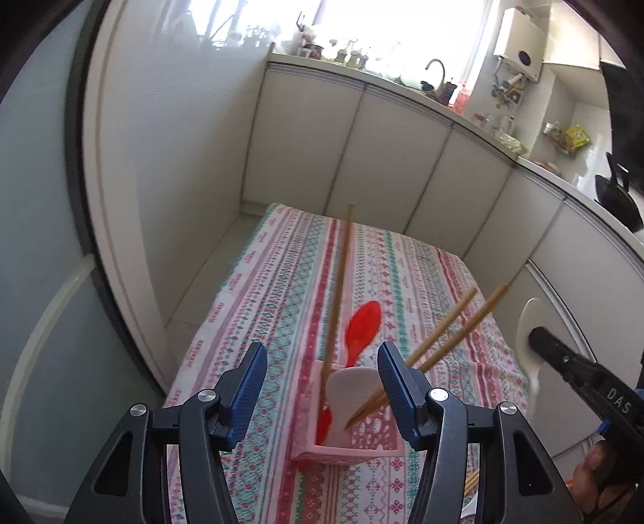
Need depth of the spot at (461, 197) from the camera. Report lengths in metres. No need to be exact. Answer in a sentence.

Along the camera's viewing axis, the spot at (461, 197) is 1.01 metres out.

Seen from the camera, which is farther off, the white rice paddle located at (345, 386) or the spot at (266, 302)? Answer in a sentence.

Between the white rice paddle located at (345, 386) and the spot at (266, 302), the greater distance from the camera belongs to the spot at (266, 302).

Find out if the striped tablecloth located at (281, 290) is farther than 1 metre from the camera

no

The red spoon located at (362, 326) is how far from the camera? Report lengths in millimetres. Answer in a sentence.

Relative to the camera, the red spoon located at (362, 326) sits at a depth of 194 millimetres.

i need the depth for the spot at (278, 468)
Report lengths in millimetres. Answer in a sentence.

From where the picture was taken, the spot at (278, 468) is about 200 millimetres away.

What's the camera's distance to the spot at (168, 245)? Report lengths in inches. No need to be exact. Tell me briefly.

The depth of the spot at (168, 245) is 21 inches.

